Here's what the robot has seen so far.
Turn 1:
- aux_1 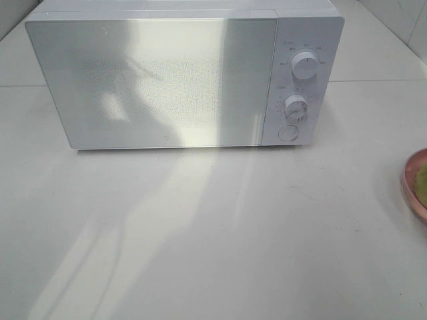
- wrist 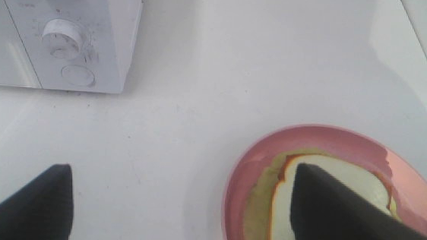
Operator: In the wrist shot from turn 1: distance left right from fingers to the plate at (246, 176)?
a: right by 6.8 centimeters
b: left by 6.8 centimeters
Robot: a
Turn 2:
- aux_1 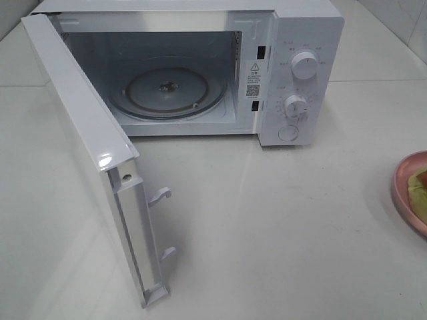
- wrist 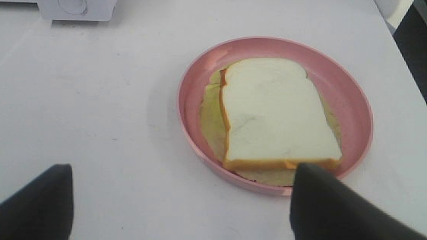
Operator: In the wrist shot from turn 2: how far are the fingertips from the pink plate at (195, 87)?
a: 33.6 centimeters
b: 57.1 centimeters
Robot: a
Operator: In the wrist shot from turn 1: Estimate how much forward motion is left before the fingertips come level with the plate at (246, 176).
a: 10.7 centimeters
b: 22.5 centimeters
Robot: b
